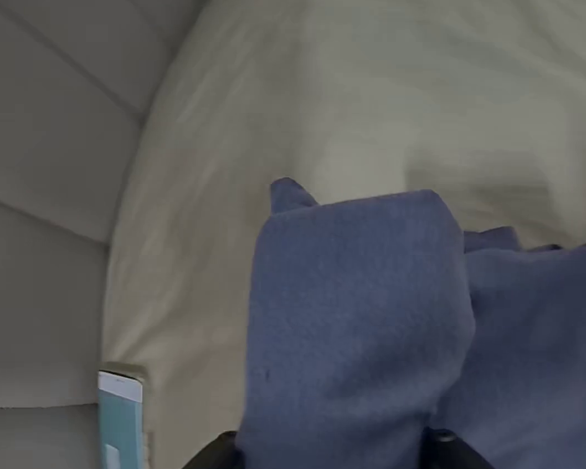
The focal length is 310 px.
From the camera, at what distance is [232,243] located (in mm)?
244

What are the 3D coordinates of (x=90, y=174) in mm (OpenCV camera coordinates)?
(-202, -67, 276)

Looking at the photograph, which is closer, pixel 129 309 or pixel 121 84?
pixel 129 309

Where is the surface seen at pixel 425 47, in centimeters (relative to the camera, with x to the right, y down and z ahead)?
(10.8, -17.1, 23.5)

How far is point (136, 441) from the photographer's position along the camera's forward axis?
21.4cm

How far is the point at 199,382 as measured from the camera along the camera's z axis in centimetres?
21.5

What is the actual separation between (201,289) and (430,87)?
0.239 metres

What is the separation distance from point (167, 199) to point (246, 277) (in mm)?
136

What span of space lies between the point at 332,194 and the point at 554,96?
0.628 feet

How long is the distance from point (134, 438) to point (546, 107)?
0.428 meters

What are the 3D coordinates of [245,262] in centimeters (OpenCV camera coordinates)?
(-3.6, 2.0, 23.2)

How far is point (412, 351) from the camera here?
7.4 cm

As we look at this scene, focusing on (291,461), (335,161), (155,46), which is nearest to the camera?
(291,461)

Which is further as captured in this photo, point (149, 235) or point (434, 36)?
point (149, 235)

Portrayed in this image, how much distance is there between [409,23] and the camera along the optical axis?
0.834 ft

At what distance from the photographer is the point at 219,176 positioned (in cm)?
27.8

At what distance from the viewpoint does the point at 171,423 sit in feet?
0.697

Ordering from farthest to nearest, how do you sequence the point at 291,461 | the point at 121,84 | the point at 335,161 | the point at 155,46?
the point at 155,46 → the point at 121,84 → the point at 335,161 → the point at 291,461

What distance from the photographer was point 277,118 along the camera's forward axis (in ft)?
0.894

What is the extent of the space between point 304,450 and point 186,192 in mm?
265

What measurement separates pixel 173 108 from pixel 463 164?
1.115ft

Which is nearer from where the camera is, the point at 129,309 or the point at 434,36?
the point at 434,36

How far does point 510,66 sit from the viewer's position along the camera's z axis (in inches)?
7.66
